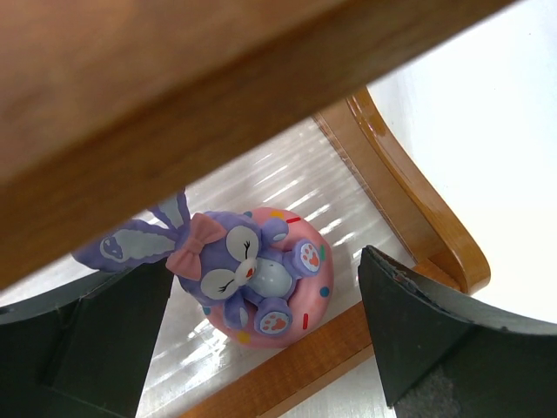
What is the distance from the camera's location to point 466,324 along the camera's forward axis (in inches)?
2.59

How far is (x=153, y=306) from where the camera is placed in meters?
0.127

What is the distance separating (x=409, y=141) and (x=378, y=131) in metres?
0.053

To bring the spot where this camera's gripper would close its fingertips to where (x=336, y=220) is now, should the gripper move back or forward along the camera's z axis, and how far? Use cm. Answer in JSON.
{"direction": "forward", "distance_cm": 2.4}

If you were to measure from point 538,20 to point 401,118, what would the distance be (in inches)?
4.11

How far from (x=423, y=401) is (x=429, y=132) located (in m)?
0.142

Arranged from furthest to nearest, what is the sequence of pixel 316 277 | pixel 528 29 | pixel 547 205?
pixel 528 29 → pixel 547 205 → pixel 316 277

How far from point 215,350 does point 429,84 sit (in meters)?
0.181

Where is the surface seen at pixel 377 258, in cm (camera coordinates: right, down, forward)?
(3.7, 1.6, 12.4)

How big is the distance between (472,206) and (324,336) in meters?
0.101

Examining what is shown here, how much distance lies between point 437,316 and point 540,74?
18.7 cm

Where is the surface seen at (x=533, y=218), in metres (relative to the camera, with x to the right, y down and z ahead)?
(0.128, 0.003, 0.168)

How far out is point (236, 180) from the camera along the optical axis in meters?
0.182

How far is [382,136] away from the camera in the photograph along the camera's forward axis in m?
0.140

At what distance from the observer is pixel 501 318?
0.237 ft

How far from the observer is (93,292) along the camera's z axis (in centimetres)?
9.0

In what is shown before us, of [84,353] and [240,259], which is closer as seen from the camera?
[84,353]

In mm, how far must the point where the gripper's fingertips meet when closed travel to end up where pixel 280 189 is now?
43

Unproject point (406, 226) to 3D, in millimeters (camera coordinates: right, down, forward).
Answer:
(58, 6, 152)

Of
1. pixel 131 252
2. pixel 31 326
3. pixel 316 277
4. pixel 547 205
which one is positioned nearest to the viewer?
pixel 31 326

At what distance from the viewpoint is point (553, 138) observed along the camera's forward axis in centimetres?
17.8

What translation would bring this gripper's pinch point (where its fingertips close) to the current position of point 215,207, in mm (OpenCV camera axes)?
(-27, -20, 30)

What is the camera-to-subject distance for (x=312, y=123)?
0.189m

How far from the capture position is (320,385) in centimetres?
13.2

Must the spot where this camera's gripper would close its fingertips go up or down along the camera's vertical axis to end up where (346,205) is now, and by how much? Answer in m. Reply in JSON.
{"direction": "up", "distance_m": 0.021}

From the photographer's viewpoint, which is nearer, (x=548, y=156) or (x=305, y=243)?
(x=305, y=243)

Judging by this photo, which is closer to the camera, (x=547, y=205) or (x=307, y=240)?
(x=307, y=240)
